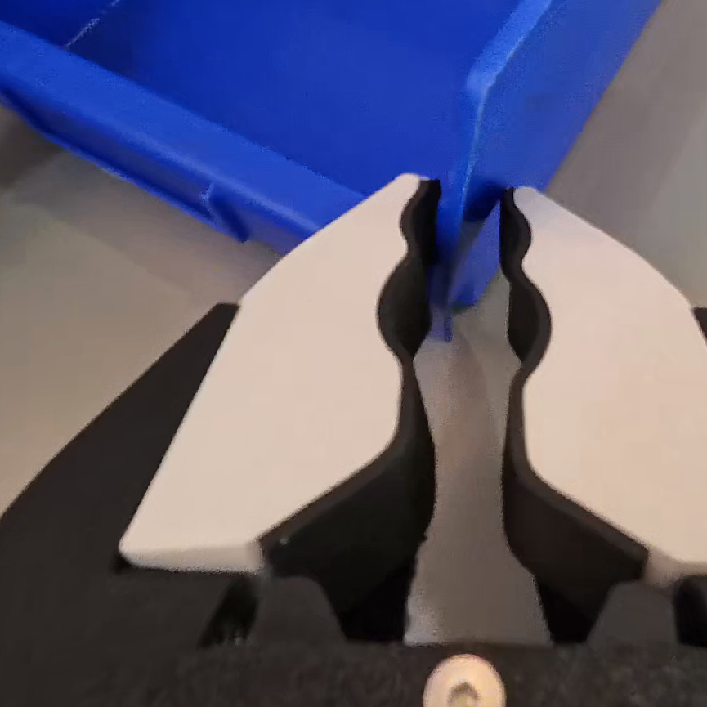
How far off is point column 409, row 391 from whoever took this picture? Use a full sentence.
The distance from the camera to point column 409, row 391 is 0.081 m.
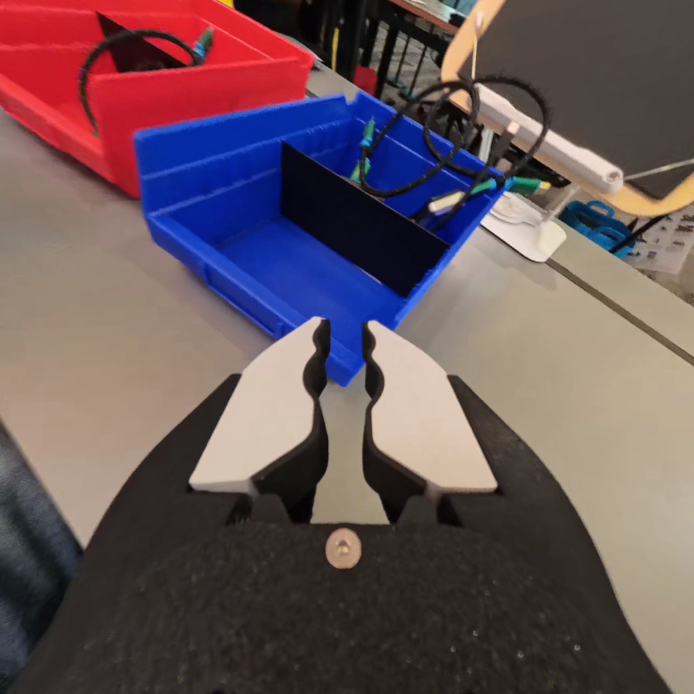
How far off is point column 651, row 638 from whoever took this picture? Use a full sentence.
The distance from the camera to point column 651, row 638 is 0.200 m.
